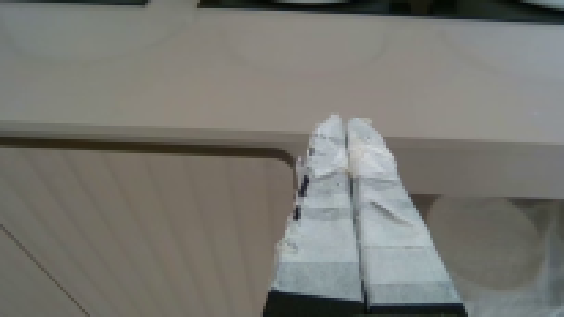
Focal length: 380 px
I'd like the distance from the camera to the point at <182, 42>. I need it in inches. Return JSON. {"value_in": 19.8}
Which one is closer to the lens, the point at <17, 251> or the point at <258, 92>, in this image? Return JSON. {"value": "point at <258, 92>"}
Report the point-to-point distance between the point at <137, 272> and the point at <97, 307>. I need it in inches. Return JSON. {"value_in": 6.8}
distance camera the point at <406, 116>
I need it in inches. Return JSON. {"value_in": 15.5}
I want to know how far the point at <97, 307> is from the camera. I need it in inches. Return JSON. {"value_in": 27.2}
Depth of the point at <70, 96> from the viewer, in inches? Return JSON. {"value_in": 17.0}
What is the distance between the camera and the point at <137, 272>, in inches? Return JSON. {"value_in": 23.1}
